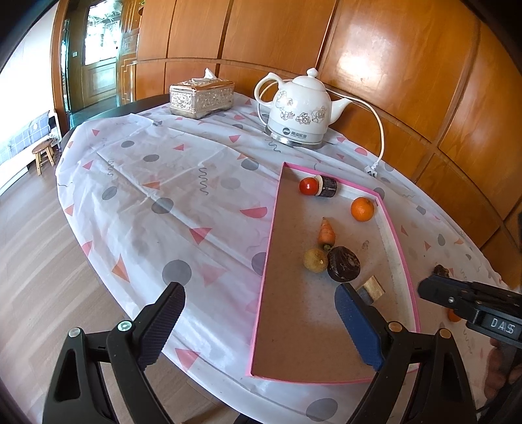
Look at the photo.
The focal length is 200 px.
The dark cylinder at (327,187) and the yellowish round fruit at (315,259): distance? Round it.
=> 14 centimeters
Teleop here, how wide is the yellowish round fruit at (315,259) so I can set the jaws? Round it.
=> 3 centimeters
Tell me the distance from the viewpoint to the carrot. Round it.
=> 24 centimeters
